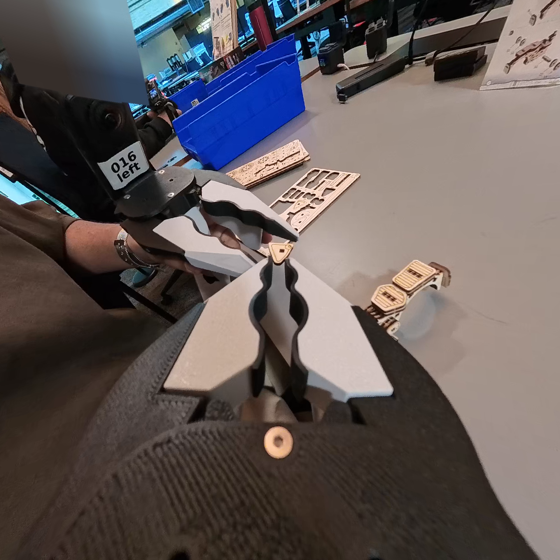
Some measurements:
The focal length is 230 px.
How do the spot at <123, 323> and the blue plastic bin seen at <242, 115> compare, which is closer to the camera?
spot at <123, 323>

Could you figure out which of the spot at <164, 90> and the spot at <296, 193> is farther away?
spot at <164, 90>

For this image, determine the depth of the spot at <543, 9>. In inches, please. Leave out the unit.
10.2

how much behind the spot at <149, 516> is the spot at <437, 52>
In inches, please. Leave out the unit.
15.8

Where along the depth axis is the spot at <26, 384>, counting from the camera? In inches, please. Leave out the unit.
6.5

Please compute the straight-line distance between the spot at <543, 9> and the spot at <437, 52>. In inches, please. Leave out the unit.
8.8

